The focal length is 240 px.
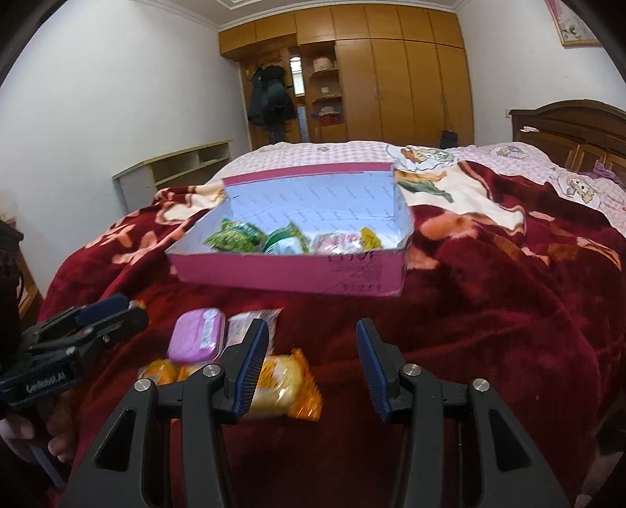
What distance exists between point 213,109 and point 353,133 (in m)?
1.718

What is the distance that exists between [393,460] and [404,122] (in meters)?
3.066

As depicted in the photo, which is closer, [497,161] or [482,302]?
[482,302]

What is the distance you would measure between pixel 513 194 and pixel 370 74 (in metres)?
2.634

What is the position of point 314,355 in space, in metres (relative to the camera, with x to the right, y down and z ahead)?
(0.002, 0.066, 0.165)

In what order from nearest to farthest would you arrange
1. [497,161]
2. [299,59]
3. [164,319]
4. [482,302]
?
[482,302]
[164,319]
[497,161]
[299,59]

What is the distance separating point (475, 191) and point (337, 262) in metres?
0.509

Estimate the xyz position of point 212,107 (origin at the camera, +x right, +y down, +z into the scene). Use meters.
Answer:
(-1.188, -1.854, 2.255)

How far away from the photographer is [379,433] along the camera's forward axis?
0.104 meters

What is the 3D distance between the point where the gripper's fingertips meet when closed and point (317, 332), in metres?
0.059

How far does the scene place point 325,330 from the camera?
0.609ft

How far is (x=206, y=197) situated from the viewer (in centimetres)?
69.1

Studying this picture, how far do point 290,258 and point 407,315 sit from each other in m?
0.112

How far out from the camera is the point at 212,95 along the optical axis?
2.211m

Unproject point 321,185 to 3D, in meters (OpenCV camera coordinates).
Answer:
(0.013, -0.114, 0.340)

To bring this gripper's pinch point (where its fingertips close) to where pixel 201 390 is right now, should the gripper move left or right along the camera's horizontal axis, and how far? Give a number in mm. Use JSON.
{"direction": "left", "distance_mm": 37}

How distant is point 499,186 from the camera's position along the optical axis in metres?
0.476

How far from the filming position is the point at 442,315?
171 millimetres

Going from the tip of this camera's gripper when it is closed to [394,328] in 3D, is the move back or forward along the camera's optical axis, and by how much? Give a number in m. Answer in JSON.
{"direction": "forward", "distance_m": 0.044}

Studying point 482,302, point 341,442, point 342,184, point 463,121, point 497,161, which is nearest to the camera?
point 341,442

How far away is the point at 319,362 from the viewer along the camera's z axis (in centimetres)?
15.8

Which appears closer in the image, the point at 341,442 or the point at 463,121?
the point at 341,442

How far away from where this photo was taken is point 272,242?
0.230 m

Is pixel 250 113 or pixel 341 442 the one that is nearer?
pixel 341 442

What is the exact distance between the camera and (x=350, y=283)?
0.705 feet

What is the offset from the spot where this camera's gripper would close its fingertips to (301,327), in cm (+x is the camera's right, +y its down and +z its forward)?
(-1.0, 1.6, 6.3)

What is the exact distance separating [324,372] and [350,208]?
0.847 ft
